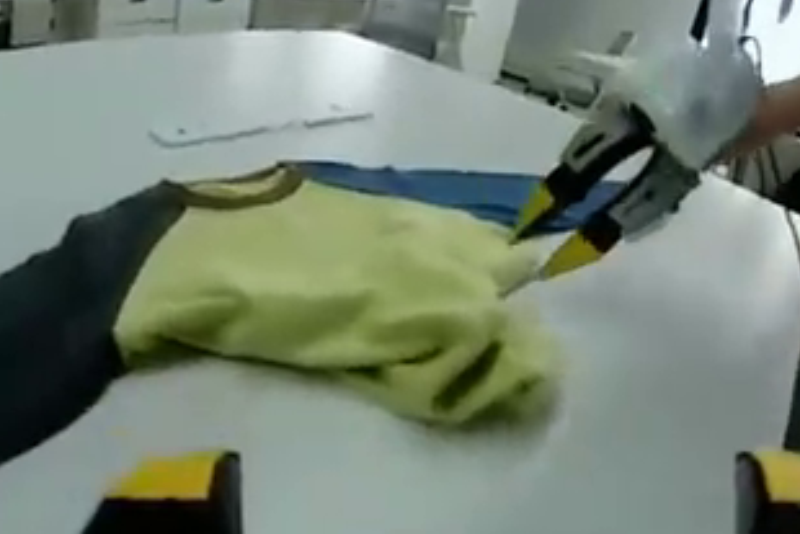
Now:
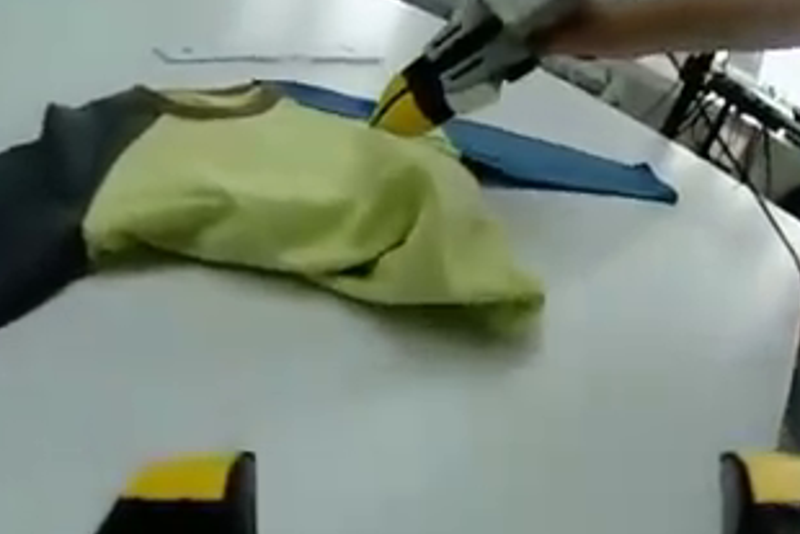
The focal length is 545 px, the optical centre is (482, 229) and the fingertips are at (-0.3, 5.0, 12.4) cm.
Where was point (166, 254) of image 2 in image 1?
[194, 350]
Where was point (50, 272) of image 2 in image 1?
[85, 382]
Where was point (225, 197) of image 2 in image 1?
[240, 296]
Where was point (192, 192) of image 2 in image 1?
[209, 290]
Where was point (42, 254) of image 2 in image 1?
[76, 363]
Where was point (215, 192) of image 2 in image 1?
[230, 291]
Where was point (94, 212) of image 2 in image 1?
[124, 315]
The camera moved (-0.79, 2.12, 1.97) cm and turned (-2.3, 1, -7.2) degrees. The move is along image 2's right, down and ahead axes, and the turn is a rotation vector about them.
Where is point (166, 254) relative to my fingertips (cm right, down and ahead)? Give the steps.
Match in image 1: (194, 350)
Lens distortion: too large to triangulate
Estimated depth ≈ 24.0 cm
Right of the camera ≈ -15.9 cm
Down from the camera ≈ 1.3 cm
From the fingertips = (right, down, depth) - fingertips = (-15.9, 1.3, 24.0) - (-0.3, 5.0, 12.4) = (-15.6, -3.7, 11.6) cm
Between the fingers? no
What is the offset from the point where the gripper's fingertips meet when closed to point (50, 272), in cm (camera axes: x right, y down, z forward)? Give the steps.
Match in image 1: (85, 382)
Lens distortion: too large to triangulate
Estimated depth ≈ 19.0 cm
Right of the camera ≈ -19.8 cm
Down from the camera ≈ 2.0 cm
From the fingertips = (right, down, depth) - fingertips = (-19.8, 2.0, 19.0) - (-0.3, 5.0, 12.4) = (-19.5, -3.0, 6.6) cm
Between the fingers? no
